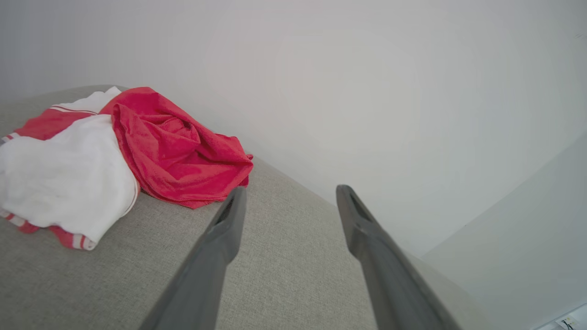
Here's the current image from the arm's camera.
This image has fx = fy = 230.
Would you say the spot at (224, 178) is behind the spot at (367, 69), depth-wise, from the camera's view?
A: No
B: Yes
A: No
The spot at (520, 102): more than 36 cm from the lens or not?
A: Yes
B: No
A: Yes
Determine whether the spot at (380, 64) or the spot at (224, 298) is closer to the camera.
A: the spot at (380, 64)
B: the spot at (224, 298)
B: the spot at (224, 298)
